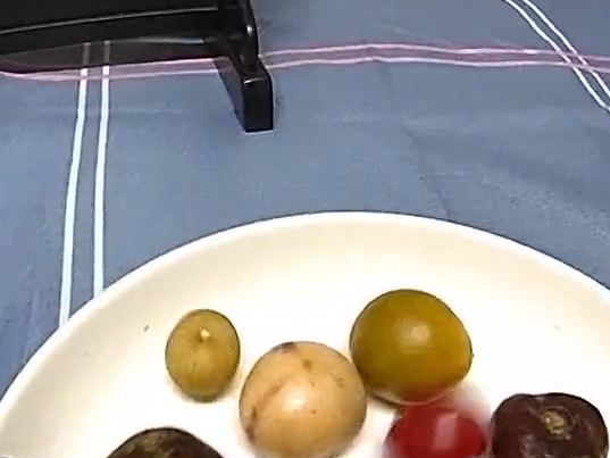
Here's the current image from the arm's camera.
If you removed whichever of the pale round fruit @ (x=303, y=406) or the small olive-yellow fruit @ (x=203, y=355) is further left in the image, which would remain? the pale round fruit
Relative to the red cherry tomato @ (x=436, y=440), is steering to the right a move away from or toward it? toward
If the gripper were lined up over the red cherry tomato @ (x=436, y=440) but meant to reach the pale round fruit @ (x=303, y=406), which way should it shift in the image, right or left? left
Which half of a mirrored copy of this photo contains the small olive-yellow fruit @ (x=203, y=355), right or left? right
